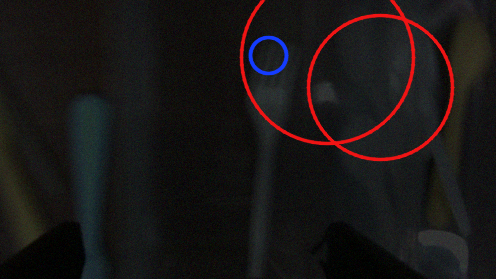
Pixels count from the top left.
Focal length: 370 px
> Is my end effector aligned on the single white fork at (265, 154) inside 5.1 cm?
nope
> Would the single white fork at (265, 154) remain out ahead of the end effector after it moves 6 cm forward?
yep
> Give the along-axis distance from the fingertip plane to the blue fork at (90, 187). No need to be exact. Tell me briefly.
13 cm along the approach axis.
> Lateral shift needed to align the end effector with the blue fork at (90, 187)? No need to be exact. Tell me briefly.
About 8 cm left, I think.
